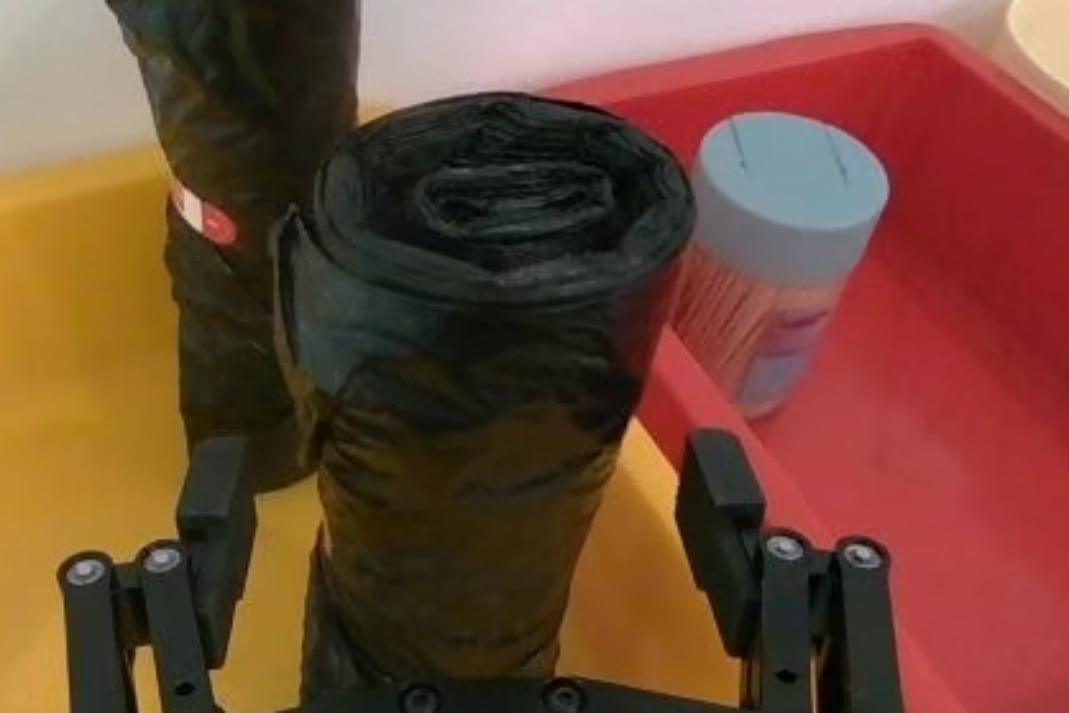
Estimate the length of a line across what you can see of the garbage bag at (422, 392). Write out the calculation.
Actual size ≈ 5.0 cm
Endpoints: (289, 404), (646, 372)
Apparent size = √((646 − 289)² + (404 − 372)²) = 358 px
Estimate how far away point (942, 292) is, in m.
0.352
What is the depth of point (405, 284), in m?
0.114
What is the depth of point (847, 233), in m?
0.252
